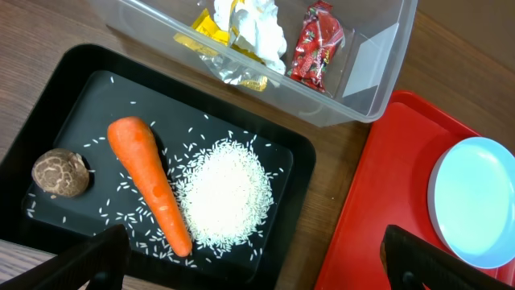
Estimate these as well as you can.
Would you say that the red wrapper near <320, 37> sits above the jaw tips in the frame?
yes
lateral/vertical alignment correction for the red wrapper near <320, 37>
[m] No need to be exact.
right 0.08 and up 0.05
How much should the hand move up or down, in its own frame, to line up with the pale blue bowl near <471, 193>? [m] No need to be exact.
down 0.16
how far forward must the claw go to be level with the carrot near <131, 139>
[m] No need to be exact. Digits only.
0.15
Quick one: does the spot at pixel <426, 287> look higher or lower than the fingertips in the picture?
lower
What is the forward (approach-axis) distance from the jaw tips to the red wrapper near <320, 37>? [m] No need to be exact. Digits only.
0.28
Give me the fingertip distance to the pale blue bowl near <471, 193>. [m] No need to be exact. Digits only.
0.44
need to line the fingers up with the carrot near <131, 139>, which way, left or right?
left
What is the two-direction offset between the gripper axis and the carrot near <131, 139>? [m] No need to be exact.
left 0.12 and down 0.03
